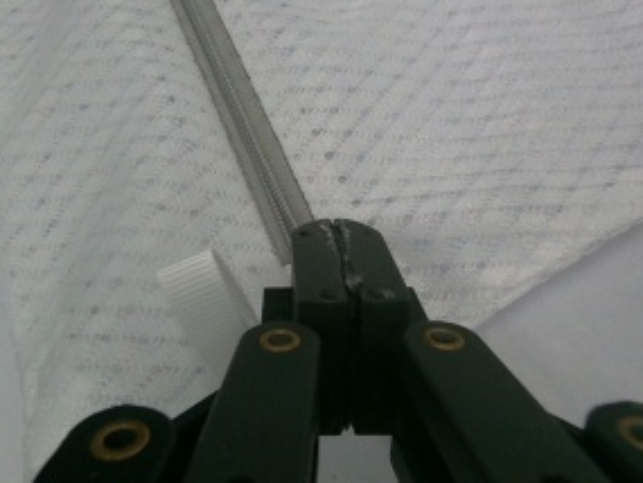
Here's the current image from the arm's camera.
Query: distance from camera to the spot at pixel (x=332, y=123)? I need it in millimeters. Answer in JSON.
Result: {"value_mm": 136}
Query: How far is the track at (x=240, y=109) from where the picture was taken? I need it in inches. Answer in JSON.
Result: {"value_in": 6}
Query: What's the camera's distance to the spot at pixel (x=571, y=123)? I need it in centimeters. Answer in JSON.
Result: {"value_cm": 12}
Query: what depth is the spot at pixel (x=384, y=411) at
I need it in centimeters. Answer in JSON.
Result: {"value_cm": 8}
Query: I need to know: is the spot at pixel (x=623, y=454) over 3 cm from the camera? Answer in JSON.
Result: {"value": true}
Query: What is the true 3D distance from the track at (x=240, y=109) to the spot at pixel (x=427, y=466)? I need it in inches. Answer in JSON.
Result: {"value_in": 4}
